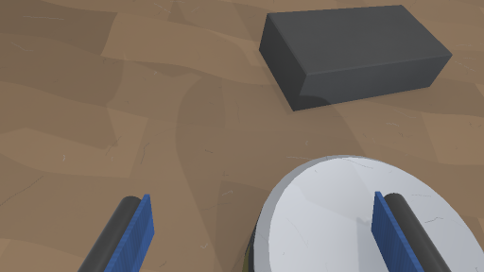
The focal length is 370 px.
In the plane normal to the approach direction, the tool must move to align with the box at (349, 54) by 0.05 m right and 0.03 m up.
Relative to the jaws, the side-to-side position of the surface at (143, 133) is 0.06 m left.
The forward distance from the fingertips along the gripper's pointing direction to the box is 0.10 m.
To center the surface at (65, 87) on the tool axis, the gripper moves 0.10 m left and 0.02 m up.
The surface at (143, 133) lies at roughly 0.18 m from the camera.
